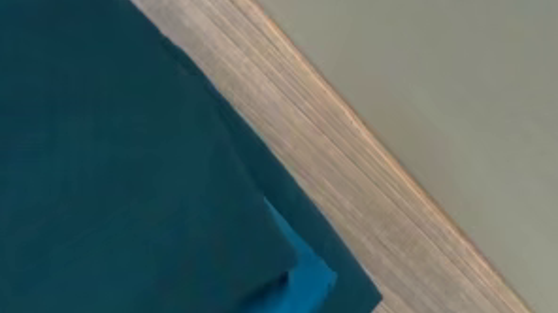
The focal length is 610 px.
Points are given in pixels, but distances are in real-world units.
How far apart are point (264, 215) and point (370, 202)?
0.753 ft

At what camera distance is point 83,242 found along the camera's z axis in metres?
0.244

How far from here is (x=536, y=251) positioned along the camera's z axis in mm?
502

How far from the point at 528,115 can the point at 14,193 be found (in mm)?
324

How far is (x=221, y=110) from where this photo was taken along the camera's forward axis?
39.0 cm

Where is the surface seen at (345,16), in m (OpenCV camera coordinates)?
(0.051, -0.104, 0.457)

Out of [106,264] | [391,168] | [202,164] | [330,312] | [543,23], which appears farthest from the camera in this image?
[391,168]

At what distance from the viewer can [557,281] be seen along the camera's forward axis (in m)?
0.513

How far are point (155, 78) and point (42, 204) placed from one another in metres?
0.070

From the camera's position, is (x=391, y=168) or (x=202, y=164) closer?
(x=202, y=164)

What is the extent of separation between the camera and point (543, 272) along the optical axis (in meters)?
0.514

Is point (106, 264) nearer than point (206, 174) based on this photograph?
Yes

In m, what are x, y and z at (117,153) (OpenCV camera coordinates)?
(-0.062, -0.001, 0.258)

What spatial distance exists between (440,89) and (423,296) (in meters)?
0.179

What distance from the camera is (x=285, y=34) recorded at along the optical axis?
1.675 feet

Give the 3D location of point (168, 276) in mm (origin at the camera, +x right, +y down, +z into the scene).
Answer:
(-43, 48, 256)

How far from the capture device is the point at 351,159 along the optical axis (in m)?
0.509

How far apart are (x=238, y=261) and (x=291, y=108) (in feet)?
0.772

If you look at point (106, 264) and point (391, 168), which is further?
point (391, 168)

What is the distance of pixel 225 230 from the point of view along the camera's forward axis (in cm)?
27.5

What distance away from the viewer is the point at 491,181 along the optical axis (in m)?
0.479

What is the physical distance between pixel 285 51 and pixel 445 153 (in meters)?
0.155

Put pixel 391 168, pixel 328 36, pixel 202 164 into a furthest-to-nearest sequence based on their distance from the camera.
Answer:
pixel 391 168 > pixel 328 36 > pixel 202 164
